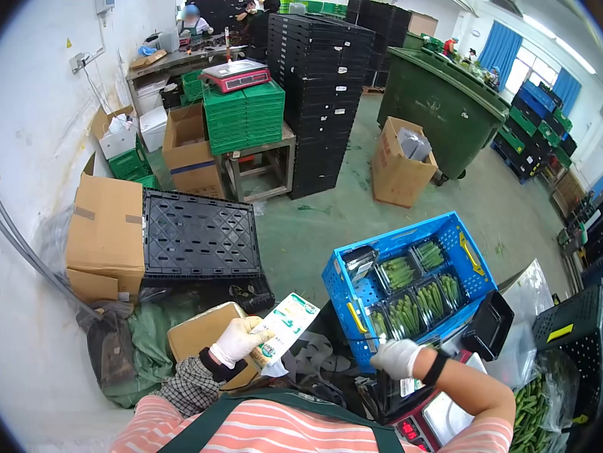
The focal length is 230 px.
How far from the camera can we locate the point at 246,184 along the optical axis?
1769 millimetres

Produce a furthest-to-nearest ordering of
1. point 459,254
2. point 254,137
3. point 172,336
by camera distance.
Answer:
point 254,137
point 459,254
point 172,336

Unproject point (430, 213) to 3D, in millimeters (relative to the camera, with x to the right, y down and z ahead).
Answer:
(1183, -120, 1881)

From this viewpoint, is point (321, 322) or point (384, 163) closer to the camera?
point (321, 322)

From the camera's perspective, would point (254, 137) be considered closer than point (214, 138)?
No

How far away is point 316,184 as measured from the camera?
173.4 cm

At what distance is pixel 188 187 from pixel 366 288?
1149 mm

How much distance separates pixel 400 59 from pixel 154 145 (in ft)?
8.15

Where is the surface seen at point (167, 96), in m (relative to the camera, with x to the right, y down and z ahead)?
(-1.512, -1.475, 1.994)

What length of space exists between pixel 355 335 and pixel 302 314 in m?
0.34

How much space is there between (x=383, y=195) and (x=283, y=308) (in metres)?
1.58

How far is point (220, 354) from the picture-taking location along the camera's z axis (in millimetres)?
321

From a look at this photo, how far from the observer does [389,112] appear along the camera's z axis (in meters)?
2.03

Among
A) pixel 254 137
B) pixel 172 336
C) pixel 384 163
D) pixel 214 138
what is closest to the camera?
pixel 172 336

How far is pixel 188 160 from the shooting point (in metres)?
1.20

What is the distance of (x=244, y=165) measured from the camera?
75.97 inches

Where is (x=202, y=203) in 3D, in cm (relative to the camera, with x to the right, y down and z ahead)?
(-45.9, -10.6, 100.8)

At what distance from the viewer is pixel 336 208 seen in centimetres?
178.7

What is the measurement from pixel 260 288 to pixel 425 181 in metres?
1.43

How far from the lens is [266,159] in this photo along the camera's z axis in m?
1.87

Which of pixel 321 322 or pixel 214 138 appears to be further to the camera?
pixel 321 322

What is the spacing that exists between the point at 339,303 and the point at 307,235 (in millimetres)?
901

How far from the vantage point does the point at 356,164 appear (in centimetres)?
212.3
